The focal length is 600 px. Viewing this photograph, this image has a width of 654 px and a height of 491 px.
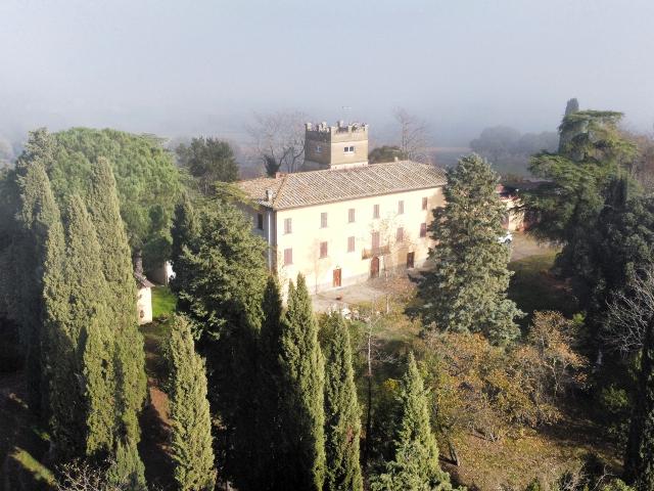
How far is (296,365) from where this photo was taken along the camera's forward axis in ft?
52.4

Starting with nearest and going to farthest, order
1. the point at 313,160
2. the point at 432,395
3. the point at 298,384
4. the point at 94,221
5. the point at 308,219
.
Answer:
1. the point at 298,384
2. the point at 432,395
3. the point at 94,221
4. the point at 308,219
5. the point at 313,160

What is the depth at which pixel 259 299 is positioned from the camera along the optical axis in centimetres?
1931

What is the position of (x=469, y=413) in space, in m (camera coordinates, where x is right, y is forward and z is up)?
(4.53, 19.02, -5.35)

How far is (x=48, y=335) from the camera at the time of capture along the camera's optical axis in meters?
21.6

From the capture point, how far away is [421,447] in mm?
12602

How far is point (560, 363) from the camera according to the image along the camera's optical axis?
22.9 meters

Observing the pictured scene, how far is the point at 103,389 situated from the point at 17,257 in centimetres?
1345

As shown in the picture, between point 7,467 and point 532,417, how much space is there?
1844cm

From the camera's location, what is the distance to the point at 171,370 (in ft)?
47.8

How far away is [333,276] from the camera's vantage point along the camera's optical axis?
3544 centimetres

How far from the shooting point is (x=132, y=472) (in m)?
15.1

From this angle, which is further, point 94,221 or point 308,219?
point 308,219

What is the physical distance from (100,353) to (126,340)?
174 inches

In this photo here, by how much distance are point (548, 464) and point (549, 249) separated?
22.4 meters

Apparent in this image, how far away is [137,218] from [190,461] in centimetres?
1994

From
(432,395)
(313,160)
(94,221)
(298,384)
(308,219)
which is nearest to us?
(298,384)

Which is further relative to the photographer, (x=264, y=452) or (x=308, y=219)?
(x=308, y=219)

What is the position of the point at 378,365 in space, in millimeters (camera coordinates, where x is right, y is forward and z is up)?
(2059, 23859, -4791)

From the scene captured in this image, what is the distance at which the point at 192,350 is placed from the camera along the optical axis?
565 inches

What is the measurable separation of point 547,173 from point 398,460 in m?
25.1

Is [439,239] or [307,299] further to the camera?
[439,239]

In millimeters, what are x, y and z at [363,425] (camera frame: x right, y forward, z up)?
(1269, 20922, -6275)
